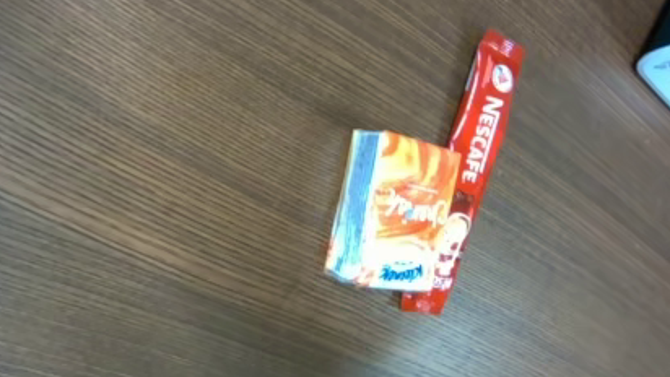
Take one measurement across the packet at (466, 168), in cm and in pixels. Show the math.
True size ≈ 15.6 cm
Edge pixels: (422, 310), (507, 39)
Size in the image = √((507 - 422)² + (310 - 39)²) = 284 px
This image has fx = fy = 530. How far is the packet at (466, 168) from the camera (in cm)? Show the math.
Depth = focal length · true size / size in the image = 530 · 15.6 / 284 = 29.1 cm
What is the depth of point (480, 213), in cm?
30.9
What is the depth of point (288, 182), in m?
0.26
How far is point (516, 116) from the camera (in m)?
0.31
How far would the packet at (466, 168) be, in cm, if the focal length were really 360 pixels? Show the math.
Depth = focal length · true size / size in the image = 360 · 15.6 / 284 = 19.8 cm
